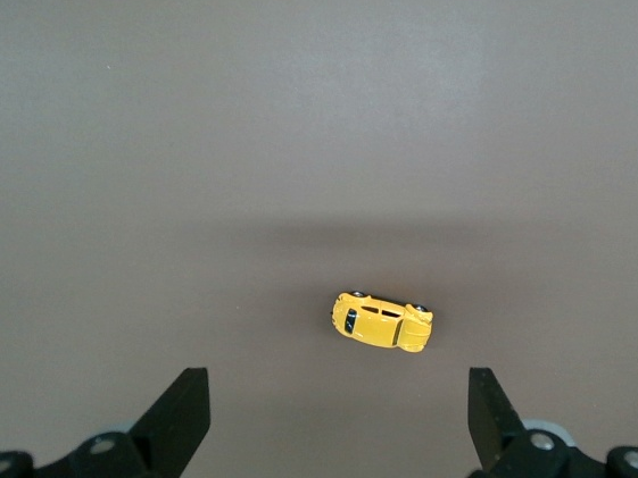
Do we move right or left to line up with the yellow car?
right
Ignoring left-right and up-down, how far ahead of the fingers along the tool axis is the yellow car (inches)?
10.8
